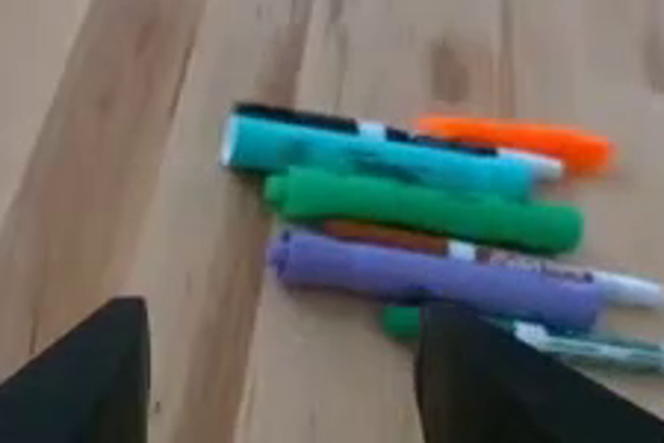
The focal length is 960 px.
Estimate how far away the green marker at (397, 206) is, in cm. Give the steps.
Actual span ~ 12.1 cm
Opposite edges: (265, 189), (579, 231)
Span in pixels = sqrt((579 - 265)**2 + (231 - 189)**2) = 317 px
Depth = focal length * actual span / span in pixels = 960 * 12.1 / 317 = 36.6 cm
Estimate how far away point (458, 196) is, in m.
0.353
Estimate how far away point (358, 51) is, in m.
0.406
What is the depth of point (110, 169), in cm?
33.7
